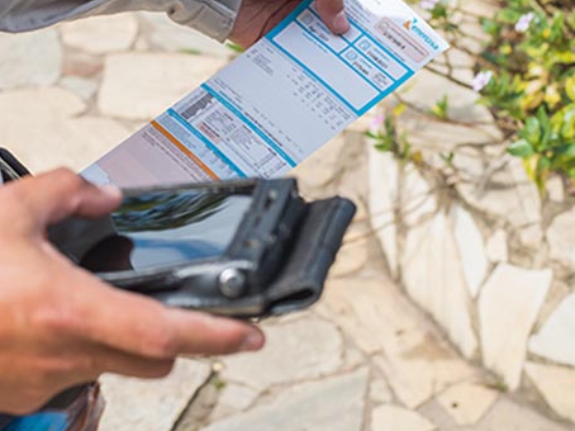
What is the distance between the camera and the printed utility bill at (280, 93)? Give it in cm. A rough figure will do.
About 133 centimetres
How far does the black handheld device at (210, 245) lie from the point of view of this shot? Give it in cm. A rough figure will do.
About 102 centimetres
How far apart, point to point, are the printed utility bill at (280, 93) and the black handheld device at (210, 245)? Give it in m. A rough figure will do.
About 0.33 metres
